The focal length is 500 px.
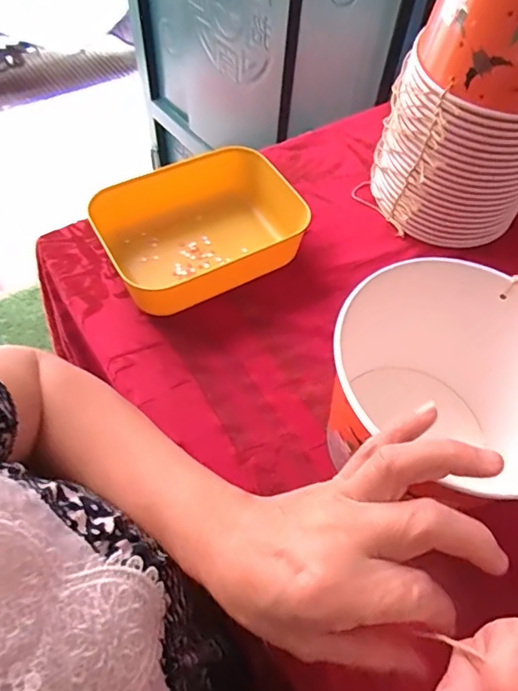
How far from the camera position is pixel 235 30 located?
92.8cm

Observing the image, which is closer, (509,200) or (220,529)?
(220,529)

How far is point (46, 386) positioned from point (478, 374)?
0.329 m

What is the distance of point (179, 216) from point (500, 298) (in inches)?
12.95

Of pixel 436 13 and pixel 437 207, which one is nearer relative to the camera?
pixel 436 13

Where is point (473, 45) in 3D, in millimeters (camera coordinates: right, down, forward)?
(171, -240, 385)

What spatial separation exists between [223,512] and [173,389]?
0.170m

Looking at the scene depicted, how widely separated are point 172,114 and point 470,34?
1039 millimetres

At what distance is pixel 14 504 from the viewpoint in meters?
0.233

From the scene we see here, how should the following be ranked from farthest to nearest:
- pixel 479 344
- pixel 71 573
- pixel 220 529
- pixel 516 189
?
pixel 516 189 → pixel 479 344 → pixel 220 529 → pixel 71 573

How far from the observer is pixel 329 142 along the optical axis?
623mm

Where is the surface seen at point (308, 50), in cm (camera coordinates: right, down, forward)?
(8.0, -47.9, 78.7)

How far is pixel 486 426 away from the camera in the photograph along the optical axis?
1.343 feet

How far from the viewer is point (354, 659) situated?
0.239 m

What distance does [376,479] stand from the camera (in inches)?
9.21

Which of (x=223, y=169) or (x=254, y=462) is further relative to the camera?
(x=223, y=169)

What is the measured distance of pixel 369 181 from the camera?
593mm

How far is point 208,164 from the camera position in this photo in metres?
0.514

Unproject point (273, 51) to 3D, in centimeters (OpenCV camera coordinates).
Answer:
(2.6, -52.7, 87.0)

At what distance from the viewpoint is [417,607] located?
0.717ft

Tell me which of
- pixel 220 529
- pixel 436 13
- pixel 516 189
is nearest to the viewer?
pixel 220 529

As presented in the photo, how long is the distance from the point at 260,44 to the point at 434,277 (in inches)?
28.38

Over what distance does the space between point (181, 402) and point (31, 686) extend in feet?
0.827
